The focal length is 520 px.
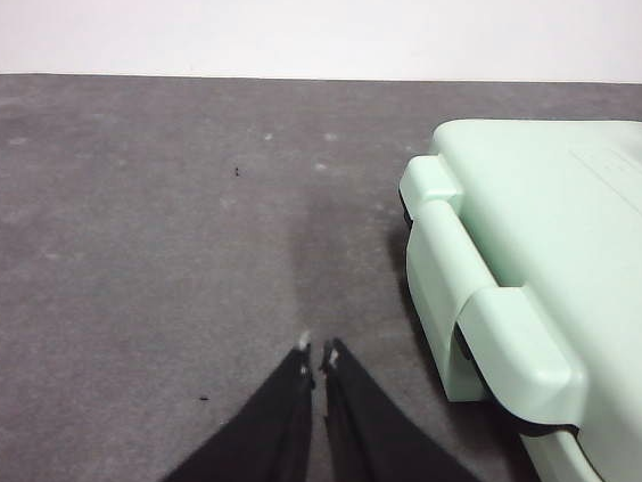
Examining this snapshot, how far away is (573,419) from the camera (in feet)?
0.57

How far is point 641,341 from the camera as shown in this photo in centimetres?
17.1

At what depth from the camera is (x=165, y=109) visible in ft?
1.86

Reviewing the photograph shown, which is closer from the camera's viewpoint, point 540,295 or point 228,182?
point 540,295

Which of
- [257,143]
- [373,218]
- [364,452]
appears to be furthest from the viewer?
[257,143]

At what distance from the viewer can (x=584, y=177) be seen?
27.0cm

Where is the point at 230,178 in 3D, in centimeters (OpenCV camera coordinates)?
(-7.8, -5.4, 44.3)

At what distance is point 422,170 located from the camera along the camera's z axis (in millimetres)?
296

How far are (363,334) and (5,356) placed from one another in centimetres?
19.0

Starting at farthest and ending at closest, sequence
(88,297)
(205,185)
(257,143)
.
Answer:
(257,143)
(205,185)
(88,297)

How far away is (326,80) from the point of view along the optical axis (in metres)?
0.69

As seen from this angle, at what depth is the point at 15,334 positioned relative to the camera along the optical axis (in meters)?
0.28

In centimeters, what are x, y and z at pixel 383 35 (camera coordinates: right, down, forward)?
(8.0, -26.4, 66.4)

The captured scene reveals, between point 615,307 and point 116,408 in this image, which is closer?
point 615,307

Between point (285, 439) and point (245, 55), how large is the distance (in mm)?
646

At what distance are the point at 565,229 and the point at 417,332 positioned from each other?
10.5 cm

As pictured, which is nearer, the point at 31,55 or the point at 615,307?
the point at 615,307

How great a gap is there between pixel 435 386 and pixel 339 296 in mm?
82

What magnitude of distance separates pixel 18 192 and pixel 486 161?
1.148 ft

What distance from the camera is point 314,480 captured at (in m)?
0.22

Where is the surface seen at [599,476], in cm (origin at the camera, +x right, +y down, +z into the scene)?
(8.7, 7.4, 16.4)

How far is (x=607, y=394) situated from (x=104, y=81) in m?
0.64

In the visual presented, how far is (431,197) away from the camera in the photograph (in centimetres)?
27.6
